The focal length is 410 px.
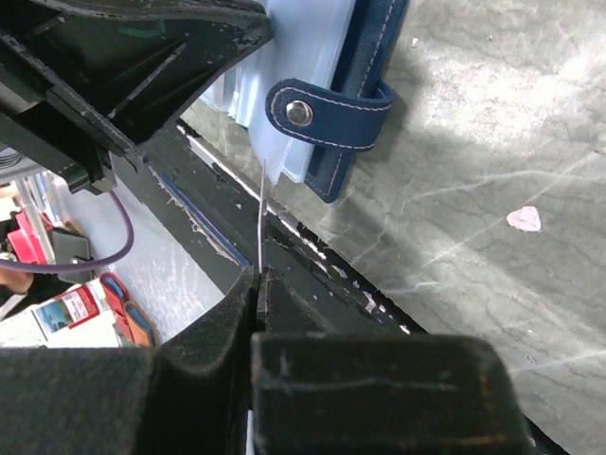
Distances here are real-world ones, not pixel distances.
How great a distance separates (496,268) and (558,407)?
56 mm

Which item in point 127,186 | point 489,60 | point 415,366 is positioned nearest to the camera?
point 415,366

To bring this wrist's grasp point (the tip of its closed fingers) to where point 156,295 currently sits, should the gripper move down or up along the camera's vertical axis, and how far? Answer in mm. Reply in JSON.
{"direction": "down", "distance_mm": 65}

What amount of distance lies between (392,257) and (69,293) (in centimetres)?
66.5

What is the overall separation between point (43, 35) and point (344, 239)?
5.77 inches

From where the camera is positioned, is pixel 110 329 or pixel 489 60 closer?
pixel 489 60

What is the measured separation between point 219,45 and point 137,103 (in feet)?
0.136

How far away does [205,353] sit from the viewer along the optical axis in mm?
73

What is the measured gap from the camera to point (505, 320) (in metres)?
0.156

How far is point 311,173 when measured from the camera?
194 millimetres

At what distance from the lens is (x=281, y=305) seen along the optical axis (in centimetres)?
10.2

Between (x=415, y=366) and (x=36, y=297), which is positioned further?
(x=36, y=297)

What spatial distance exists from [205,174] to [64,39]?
0.157 metres

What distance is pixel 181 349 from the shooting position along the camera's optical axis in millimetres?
74

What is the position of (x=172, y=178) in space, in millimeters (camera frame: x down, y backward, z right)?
(-39, -327, -106)

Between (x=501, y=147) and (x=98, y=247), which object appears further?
(x=98, y=247)

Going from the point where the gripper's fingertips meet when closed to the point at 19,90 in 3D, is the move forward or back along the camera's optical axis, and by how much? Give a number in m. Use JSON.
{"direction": "back", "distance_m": 0.029}

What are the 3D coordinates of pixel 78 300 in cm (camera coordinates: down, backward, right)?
(12.4, -67.9, -38.5)

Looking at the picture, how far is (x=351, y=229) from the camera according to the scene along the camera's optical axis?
198mm

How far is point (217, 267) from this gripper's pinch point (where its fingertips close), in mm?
180

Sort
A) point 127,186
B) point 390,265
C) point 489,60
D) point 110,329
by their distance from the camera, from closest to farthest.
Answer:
point 489,60
point 390,265
point 127,186
point 110,329

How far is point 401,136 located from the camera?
158 mm

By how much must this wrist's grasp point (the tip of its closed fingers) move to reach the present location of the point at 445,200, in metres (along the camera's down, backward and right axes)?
(-0.028, -0.006, 0.067)

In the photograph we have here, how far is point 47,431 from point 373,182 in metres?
0.160

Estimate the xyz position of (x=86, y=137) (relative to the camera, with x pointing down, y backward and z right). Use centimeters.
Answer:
(-3.7, -16.4, -8.9)

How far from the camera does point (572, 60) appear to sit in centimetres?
11.1

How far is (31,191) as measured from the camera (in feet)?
3.414
